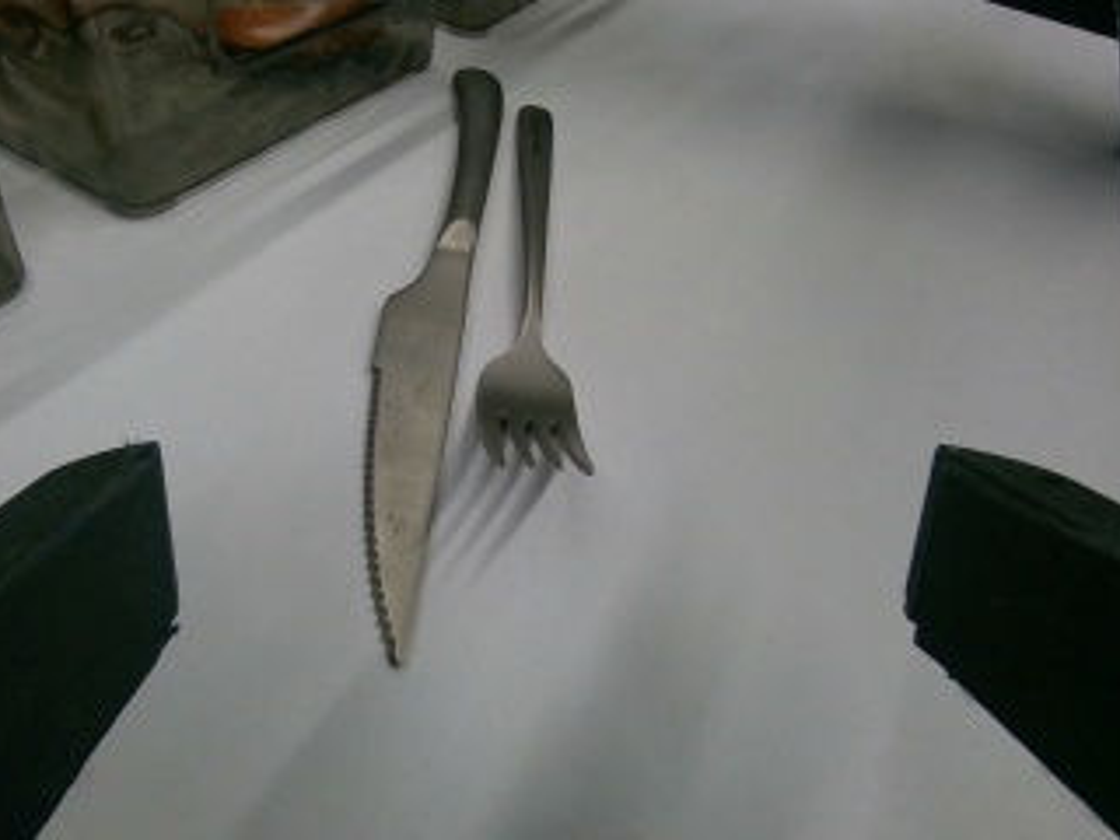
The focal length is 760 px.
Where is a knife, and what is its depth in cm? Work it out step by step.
Position in the image: (418, 341)
Endpoints: (376, 358), (452, 371)
Size in the image = sqrt((452 - 376)**2 + (371 - 358)**2) = 77 px
Physical size ~ 1.8 cm
Distance from the camera = focal length * physical size / size in the image = 760 * 1.8 / 77 = 17.8 cm
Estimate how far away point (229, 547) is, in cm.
14.6
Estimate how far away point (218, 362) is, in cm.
17.7
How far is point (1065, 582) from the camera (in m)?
0.065
